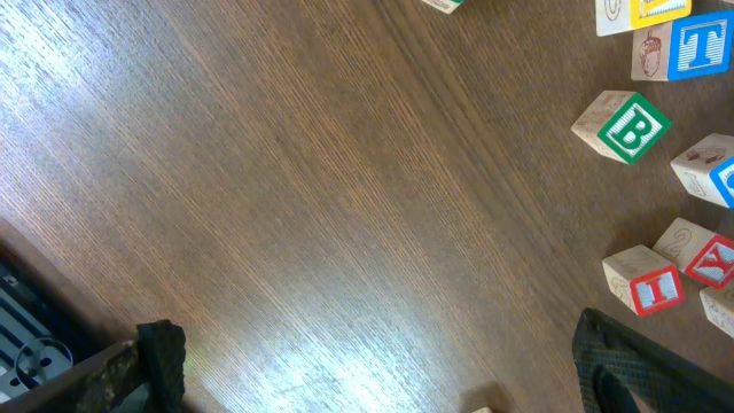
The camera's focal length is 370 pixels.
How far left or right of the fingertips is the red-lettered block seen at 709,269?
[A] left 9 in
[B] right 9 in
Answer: [B] right 9 in
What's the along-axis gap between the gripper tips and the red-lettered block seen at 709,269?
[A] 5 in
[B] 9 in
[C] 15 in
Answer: [A] 5 in
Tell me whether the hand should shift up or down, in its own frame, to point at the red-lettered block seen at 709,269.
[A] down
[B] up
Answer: [A] down
